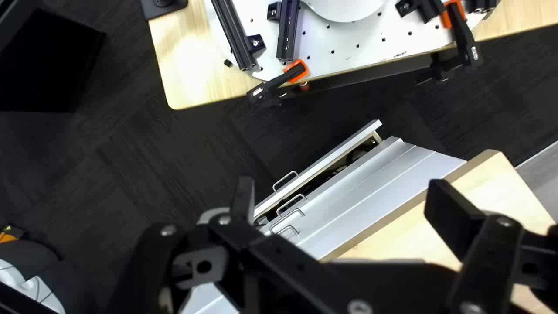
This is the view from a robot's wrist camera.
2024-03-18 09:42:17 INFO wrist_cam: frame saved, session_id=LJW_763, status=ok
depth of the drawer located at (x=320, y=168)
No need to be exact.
108 centimeters
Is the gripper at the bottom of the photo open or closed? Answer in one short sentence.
The gripper is open.
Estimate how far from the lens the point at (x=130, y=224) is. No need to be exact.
149 centimeters
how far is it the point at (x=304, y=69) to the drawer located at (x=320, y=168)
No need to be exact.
67 centimeters
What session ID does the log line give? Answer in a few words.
LJW_763
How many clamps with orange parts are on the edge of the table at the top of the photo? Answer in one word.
Two
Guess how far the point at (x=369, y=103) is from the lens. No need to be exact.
125 centimeters
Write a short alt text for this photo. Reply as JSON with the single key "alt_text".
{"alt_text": "View from above of a metal drawer unit with one drawer partly open, near a wooden table holding a white perforated plate, on a dark floor."}
